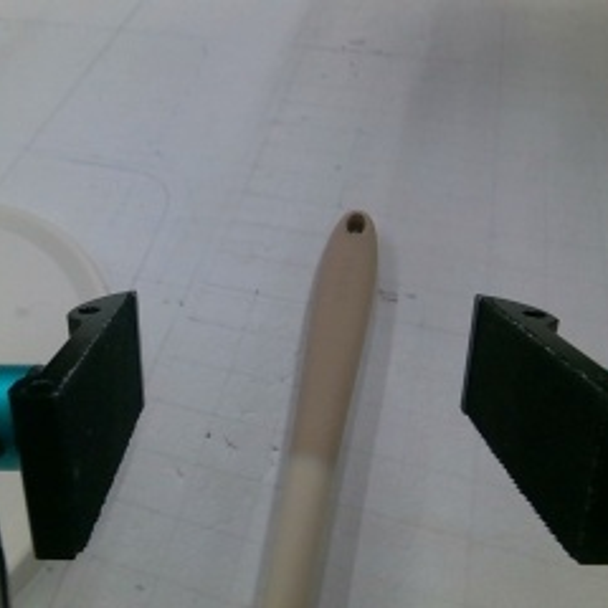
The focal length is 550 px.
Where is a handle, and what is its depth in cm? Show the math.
Location: (340, 330)
Edge pixels: (292, 406), (349, 416)
Apparent size = sqrt((349 - 292)^2 + (416 - 406)^2) = 58 px
True size: about 2.0 cm
Depth = focal length * true size / apparent size = 550 * 2.0 / 58 = 19.0 cm
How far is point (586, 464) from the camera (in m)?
0.075
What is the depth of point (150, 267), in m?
0.255
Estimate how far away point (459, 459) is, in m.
0.193
